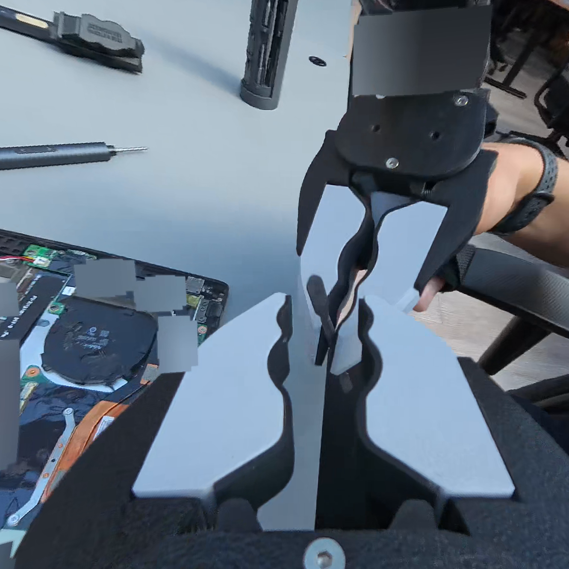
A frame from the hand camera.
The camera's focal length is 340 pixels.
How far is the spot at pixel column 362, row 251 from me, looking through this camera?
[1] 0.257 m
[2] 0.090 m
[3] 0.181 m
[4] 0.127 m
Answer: [3] 0.181 m
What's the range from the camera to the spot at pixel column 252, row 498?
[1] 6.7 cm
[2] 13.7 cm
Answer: [1] 6.7 cm
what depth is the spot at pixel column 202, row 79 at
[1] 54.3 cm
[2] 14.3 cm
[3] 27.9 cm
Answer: [1] 54.3 cm
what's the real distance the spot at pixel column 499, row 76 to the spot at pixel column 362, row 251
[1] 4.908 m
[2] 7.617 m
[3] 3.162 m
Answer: [1] 4.908 m
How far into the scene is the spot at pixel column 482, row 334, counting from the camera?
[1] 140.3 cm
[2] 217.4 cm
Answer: [1] 140.3 cm
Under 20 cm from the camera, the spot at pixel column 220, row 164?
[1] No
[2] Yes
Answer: [1] No
